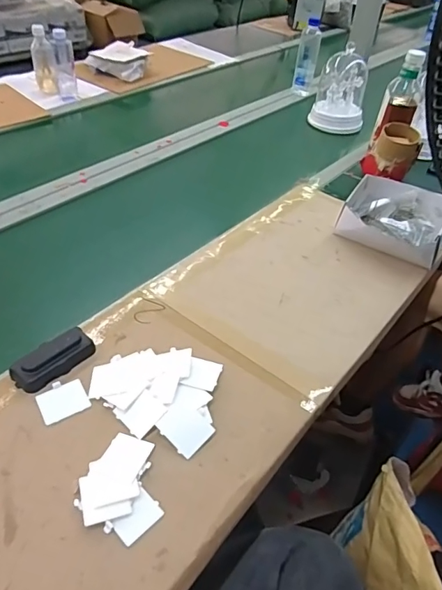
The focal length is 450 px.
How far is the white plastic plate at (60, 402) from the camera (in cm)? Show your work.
Edges: (39, 411), (85, 391)
Real span ~ 6.3 cm
Span in pixels = sqrt((85 - 39)**2 + (411 - 391)**2) = 50 px
Depth = focal length * real span / span in pixels = 450 * 6.3 / 50 = 56.7 cm
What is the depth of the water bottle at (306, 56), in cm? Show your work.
Edges: (315, 17), (300, 94)
Real span ~ 25.3 cm
Span in pixels = sqrt((315 - 300)**2 + (94 - 17)**2) = 78 px
Depth = focal length * real span / span in pixels = 450 * 25.3 / 78 = 146.0 cm
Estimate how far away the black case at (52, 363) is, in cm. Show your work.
Edges: (14, 384), (89, 337)
Real span ~ 11.8 cm
Span in pixels = sqrt((89 - 14)**2 + (384 - 337)**2) = 89 px
Depth = focal length * real span / span in pixels = 450 * 11.8 / 89 = 59.7 cm
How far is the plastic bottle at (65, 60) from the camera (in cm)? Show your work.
Edges: (59, 27), (70, 101)
Real span ~ 21.3 cm
Span in pixels = sqrt((70 - 59)**2 + (101 - 27)**2) = 75 px
Depth = focal length * real span / span in pixels = 450 * 21.3 / 75 = 127.8 cm
